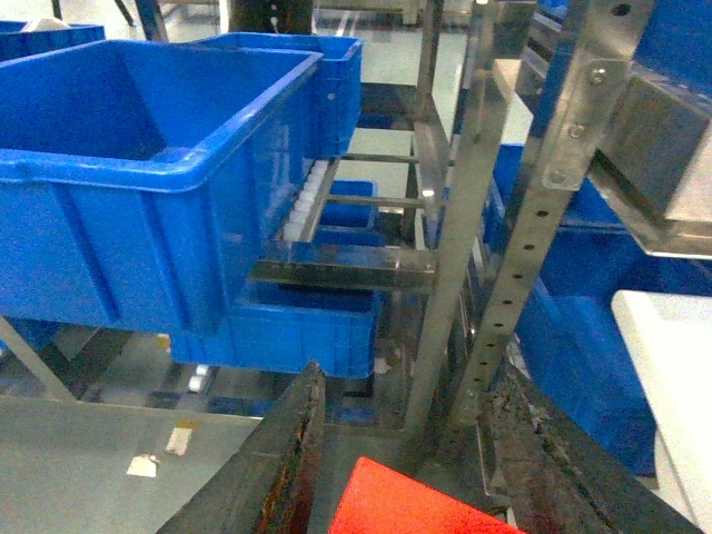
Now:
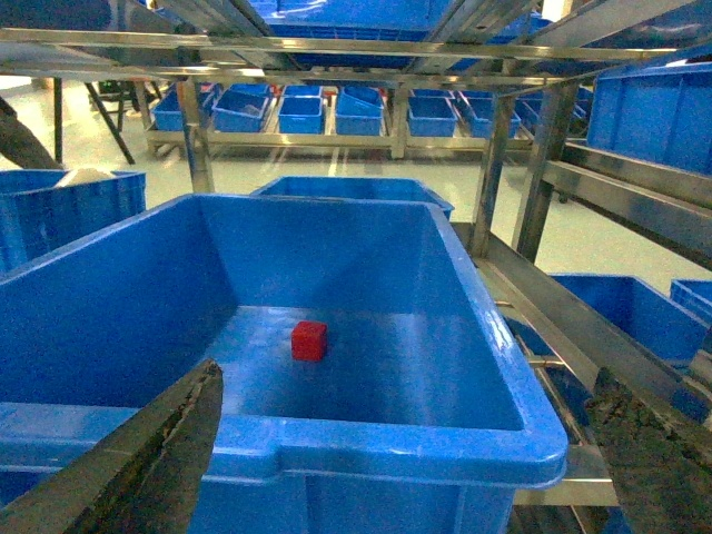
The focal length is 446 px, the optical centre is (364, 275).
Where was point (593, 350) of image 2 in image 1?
[450, 193]
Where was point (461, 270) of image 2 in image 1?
[262, 96]
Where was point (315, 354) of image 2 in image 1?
hidden
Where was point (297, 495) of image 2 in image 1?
[51, 199]
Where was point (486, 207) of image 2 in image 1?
[427, 69]
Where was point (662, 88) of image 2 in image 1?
out of view
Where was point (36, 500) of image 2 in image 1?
on the gripper
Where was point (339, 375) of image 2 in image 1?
hidden
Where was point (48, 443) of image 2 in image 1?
out of view
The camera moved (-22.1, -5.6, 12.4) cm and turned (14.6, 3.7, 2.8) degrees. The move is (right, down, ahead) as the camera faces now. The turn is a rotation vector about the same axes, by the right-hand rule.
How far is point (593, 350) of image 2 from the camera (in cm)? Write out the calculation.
Same point in image 1: (450, 193)
Lens distortion: small
With the camera's turn undone = (450, 193) rotated by (-14.6, -3.7, -2.8) degrees = (418, 305)
Parallax in x = 418 - 593 = -175 px
Pixels from centre = 418 - 364 = 54 px
Depth = (focal length * move right - pixels from centre * move ahead) / parallax = (446 * (-22.1) - 54 * 12.4) / (-175) = (-9856.6 - 669.6) / (-175) = -10526.2 / (-175) = 60.1 cm
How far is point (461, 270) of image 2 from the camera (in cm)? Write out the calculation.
Same point in image 1: (262, 96)
Lens distortion: small
With the camera's turn undone = (262, 96) rotated by (-14.6, -3.7, -2.8) degrees = (233, 222)
Parallax in x = 233 - 461 = -228 px
Pixels from centre = 233 - 364 = -131 px
Depth = (focal length * move right - pixels from centre * move ahead) / parallax = (446 * (-22.1) - (-131) * 12.4) / (-228) = (-9856.6 - (-1624.4)) / (-228) = -8232.2 / (-228) = 36.1 cm
